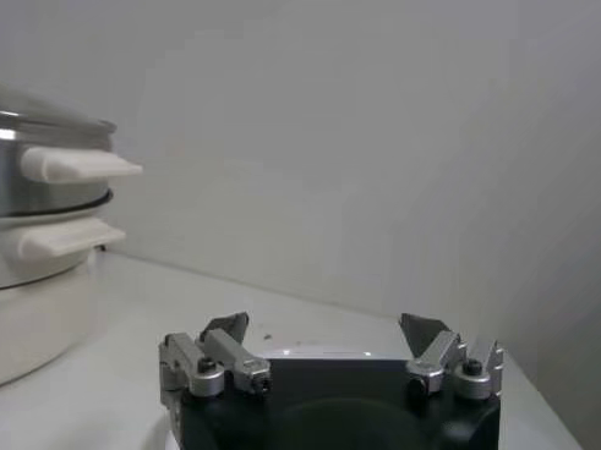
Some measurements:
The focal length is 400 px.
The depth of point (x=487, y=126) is 0.560 m.
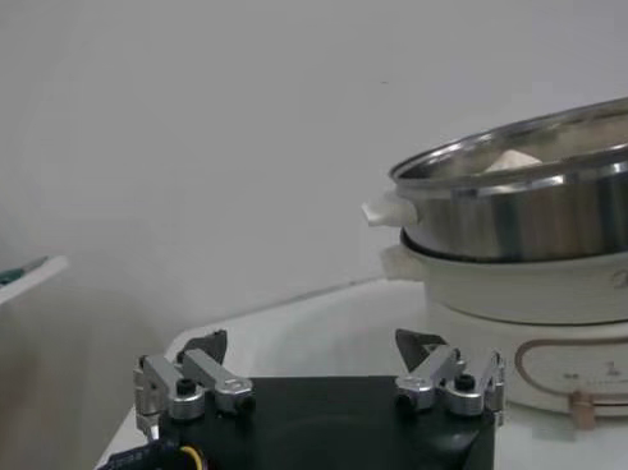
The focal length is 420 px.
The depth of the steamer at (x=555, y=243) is 0.308 m.
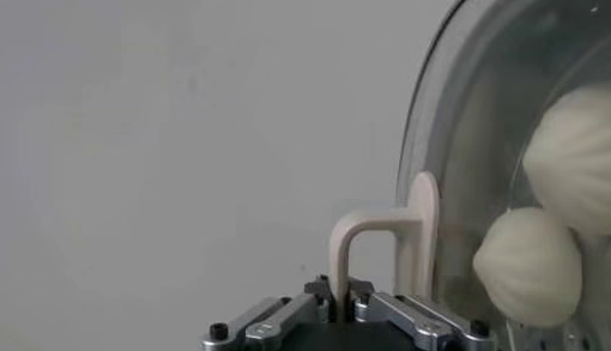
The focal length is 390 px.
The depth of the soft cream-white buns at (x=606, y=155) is 0.169 m.
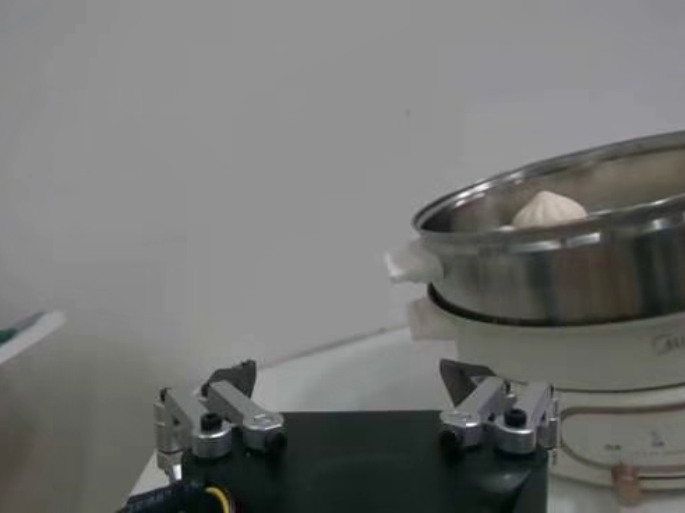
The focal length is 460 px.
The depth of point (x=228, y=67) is 0.663 m.
